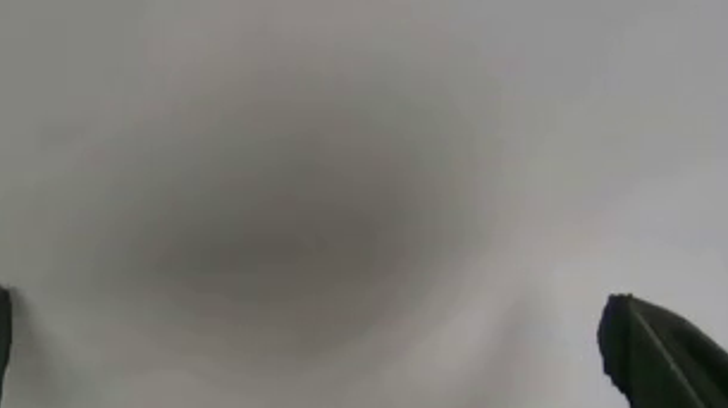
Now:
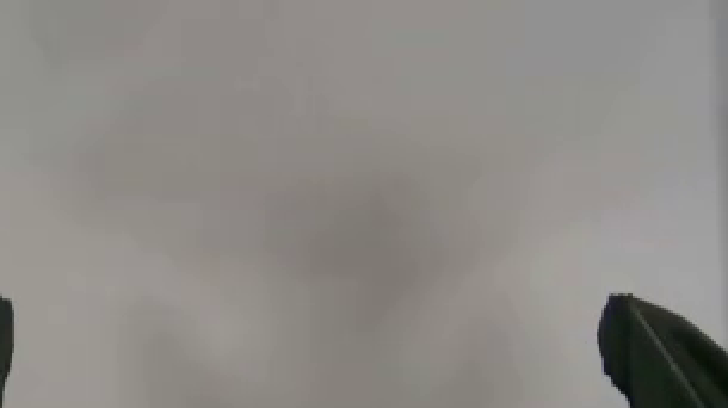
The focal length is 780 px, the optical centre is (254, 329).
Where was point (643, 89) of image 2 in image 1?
out of view
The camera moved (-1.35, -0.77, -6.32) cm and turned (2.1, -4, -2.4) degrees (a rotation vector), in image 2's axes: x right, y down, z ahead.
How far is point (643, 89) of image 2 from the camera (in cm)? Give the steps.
Match in image 1: out of view, so can't triangulate
Depth ≈ 18.3 cm
